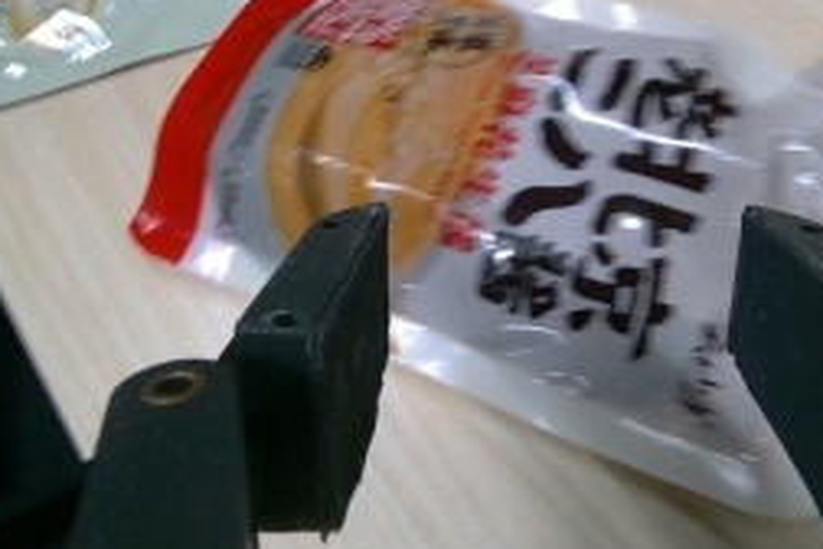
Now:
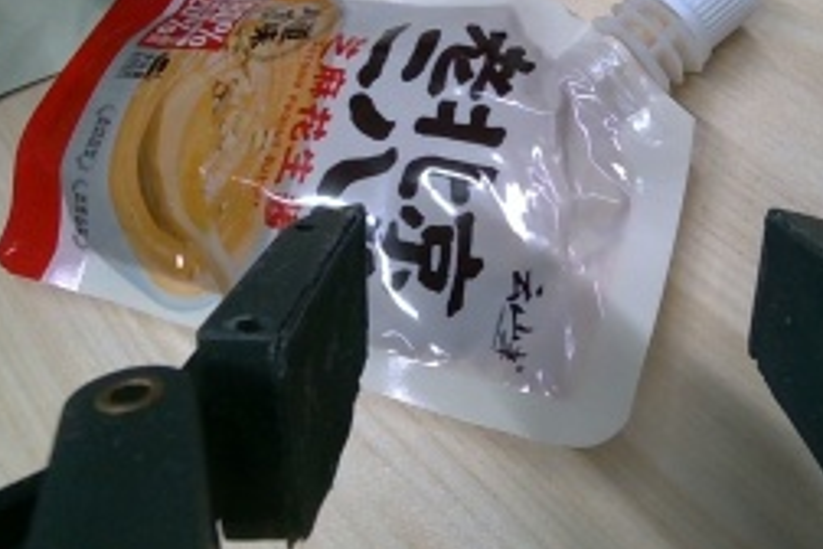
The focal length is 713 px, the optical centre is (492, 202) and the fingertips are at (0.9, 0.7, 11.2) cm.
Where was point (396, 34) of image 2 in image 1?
[585, 58]
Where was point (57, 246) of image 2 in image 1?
[197, 232]
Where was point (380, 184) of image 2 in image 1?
[570, 216]
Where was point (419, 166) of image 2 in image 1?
[615, 203]
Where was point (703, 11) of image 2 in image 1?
out of view
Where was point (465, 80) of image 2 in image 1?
[668, 118]
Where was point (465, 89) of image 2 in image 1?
[669, 128]
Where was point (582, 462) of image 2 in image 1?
[770, 532]
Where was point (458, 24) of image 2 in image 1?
[655, 56]
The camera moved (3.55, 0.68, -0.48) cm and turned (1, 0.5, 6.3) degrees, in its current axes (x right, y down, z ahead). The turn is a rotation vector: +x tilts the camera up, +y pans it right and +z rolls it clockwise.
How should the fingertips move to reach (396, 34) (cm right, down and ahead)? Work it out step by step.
In image 1: (585, 58)
Lens distortion: small
Corrected for the turn = (585, 58) rotated by (-1, -0.5, -6.3) degrees = (563, 62)
Disparity in x = 563 − 396 = 167 px
Pixels from centre = 563 − 492 = 71 px
Depth = (focal length × move right − pixels from centre × move ahead) / disparity = (713 × 3.55 − 71 × (-0.48)) / 167 = (2531.15 − (-34.08)) / 167 = 2565.23 / 167 = 15.4 cm
Right of the camera = (x − centre x) × depth / focal length = (396 − 492) × 15.4 / 713 = -2.1 cm
Down from the camera = (y − centre y) × depth / focal length = (34 − 202) × 15.4 / 713 = -3.6 cm
Offset = (right, down, depth) − fingertips = (-2.1, -3.6, 15.4) − (0.9, 0.7, 11.2) = (-3.0, -4.3, 4.2) cm
Between the fingers? no
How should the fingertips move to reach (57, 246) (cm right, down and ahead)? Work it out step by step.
In image 1: (197, 232)
Lens distortion: small
Corrected for the turn = (197, 232) rotated by (-1, -0.5, -6.3) degrees = (195, 277)
Disparity in x = 195 − 57 = 138 px
Pixels from centre = 195 − 492 = -297 px
Depth = (focal length × move right − pixels from centre × move ahead) / disparity = (713 × 3.55 − (-297) × (-0.48)) / 138 = (2531.15 − 142.56) / 138 = 2388.59 / 138 = 17.3 cm
Right of the camera = (x − centre x) × depth / focal length = (57 − 492) × 17.3 / 713 = -10.6 cm
Down from the camera = (y − centre y) × depth / focal length = (246 − 202) × 17.3 / 713 = 1.1 cm
Offset = (right, down, depth) − fingertips = (-10.6, 1.1, 17.3) − (0.9, 0.7, 11.2) = (-11.5, 0.4, 6.1) cm
Between the fingers? no
